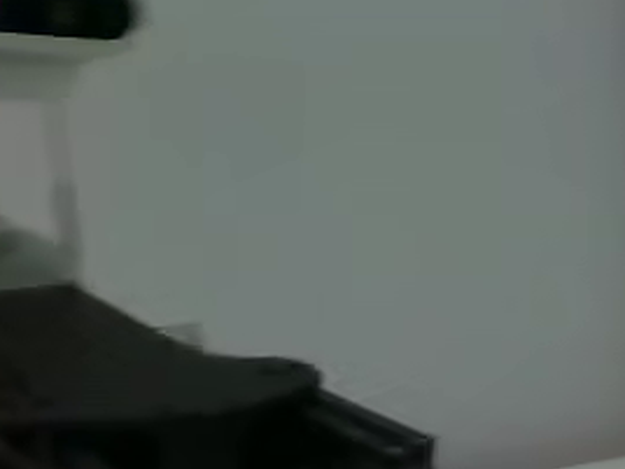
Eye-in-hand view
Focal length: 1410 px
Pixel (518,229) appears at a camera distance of 0.897 meters.
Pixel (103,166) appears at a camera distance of 0.812 meters.
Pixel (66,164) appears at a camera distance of 0.805 meters.
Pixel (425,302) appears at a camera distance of 0.883 meters.
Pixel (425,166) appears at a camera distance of 0.872 meters.
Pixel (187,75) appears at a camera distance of 0.822 meters.
